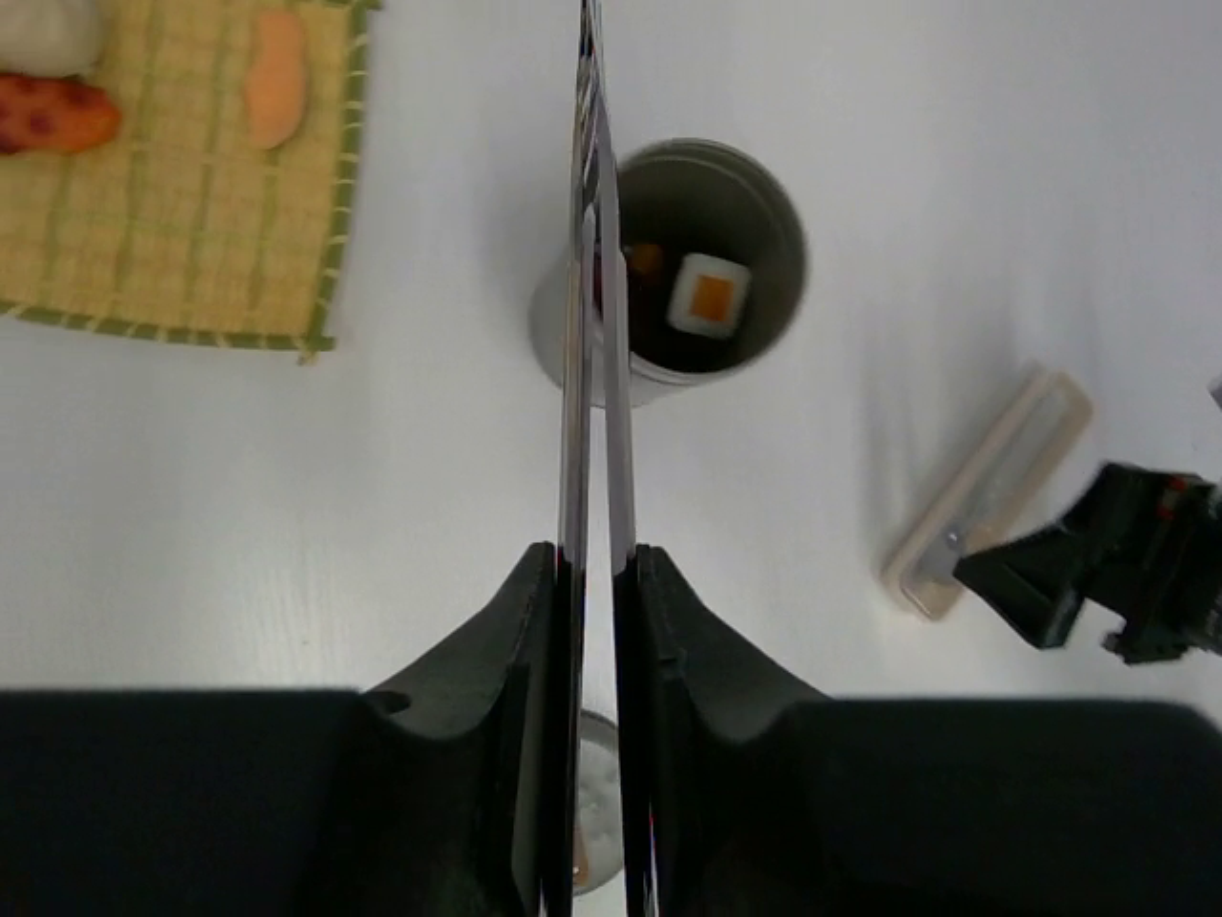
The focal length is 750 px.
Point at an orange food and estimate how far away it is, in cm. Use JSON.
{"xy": [62, 115], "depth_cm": 37.7}
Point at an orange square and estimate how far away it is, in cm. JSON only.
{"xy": [715, 291], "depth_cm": 38.4}
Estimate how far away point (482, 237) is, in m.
0.448
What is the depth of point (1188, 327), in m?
0.569
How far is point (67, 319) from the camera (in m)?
0.388
